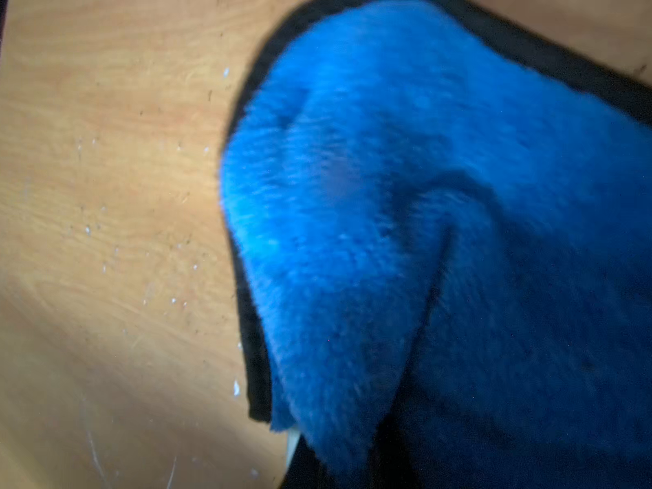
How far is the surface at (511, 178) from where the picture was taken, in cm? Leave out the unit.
7.6

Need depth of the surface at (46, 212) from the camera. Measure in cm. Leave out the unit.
22.2

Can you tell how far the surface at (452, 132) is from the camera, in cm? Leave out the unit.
7.7

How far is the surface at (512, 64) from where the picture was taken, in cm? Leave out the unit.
7.8

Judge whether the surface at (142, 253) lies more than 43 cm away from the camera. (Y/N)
N

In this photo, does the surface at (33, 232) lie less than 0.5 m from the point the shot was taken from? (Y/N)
Y

